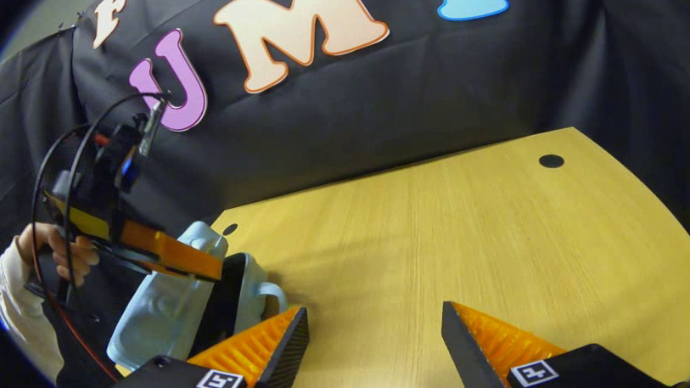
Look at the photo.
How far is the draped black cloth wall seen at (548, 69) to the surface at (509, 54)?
12.5cm.
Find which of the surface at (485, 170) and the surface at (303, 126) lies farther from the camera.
The surface at (303, 126).
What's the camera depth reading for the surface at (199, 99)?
62.7cm.
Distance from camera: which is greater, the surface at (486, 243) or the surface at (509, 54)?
The surface at (509, 54).
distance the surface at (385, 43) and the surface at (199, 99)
50.6cm.
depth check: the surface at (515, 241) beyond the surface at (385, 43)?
No.
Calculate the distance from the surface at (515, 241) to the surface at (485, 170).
23.8cm.
